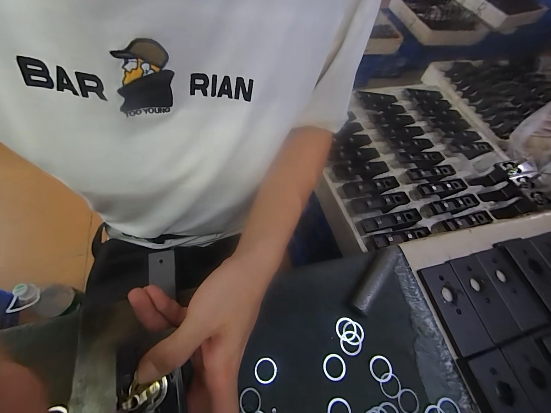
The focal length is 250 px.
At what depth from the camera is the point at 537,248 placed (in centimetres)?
37.0

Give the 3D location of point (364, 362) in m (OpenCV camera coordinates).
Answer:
(0.103, 0.180, 0.289)

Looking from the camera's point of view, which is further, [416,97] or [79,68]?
[416,97]

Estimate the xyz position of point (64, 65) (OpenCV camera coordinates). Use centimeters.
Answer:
(-13.6, -9.1, 16.2)

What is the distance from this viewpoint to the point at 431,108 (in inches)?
29.65

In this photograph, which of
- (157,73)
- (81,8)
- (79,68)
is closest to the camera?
(81,8)

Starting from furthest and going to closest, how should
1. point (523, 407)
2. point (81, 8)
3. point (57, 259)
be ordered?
1. point (57, 259)
2. point (523, 407)
3. point (81, 8)

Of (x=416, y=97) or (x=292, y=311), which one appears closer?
(x=292, y=311)

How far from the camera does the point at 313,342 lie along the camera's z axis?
288mm

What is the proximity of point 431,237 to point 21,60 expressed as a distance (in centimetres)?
47.4

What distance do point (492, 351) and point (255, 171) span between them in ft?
1.150

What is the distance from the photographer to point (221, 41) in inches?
7.53

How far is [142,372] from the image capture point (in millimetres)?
190

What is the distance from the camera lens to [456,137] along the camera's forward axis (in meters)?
0.721

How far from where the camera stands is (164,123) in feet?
0.720

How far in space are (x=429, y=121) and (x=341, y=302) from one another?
0.675 meters

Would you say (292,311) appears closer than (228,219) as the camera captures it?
Yes

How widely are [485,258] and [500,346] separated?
0.115 meters

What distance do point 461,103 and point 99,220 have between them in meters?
1.615

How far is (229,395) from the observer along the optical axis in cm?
18.9

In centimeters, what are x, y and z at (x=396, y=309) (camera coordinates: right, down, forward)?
(15.4, 13.2, 31.9)

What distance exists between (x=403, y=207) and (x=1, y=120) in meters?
0.642

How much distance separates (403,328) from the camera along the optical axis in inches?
12.20
